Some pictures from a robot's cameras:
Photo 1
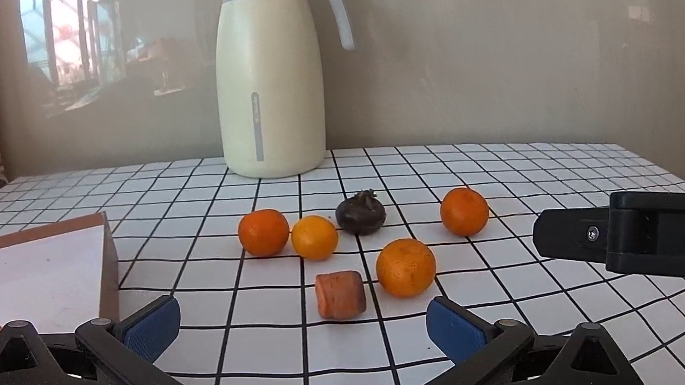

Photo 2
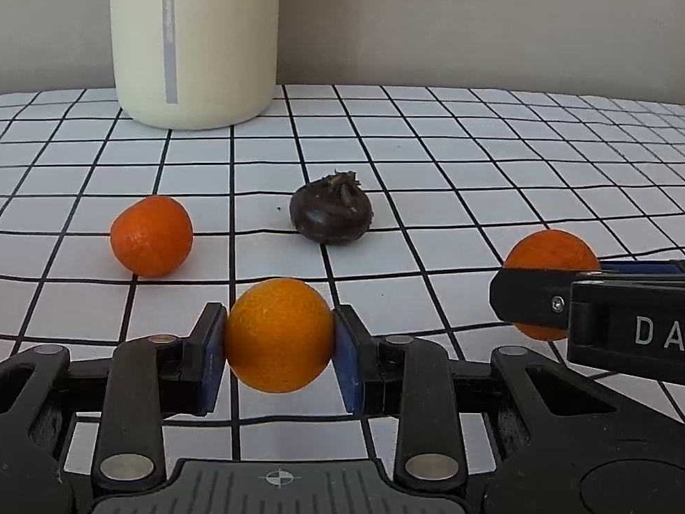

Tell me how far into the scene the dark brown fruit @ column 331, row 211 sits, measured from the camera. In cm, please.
26.4 cm
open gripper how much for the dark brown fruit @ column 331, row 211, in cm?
4.2 cm
